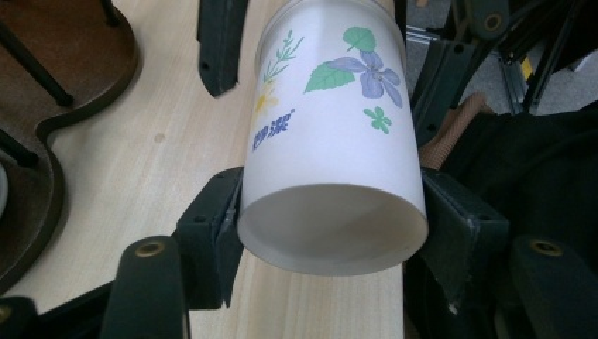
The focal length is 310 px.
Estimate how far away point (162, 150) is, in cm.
17.7
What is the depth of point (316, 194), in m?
0.065
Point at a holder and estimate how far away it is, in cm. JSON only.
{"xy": [64, 64], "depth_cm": 17.8}
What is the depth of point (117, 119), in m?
0.181
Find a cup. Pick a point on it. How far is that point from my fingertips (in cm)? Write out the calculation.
Where the fingertips would meet: pixel (325, 190), depth ~ 11.4 cm
Cup: pixel (332, 141), depth ~ 6.7 cm
Ahead = object depth - fingertip depth = 6.7 - 11.4 = -4.7 cm
Right of the fingertips ~ -0.2 cm
Down from the fingertips ~ -1.3 cm
Total distance = sqrt(ahead**2 + right**2 + down**2) = sqrt((-4.7)**2 + (-0.2)**2 + (-1.3)**2) = 4.9 cm
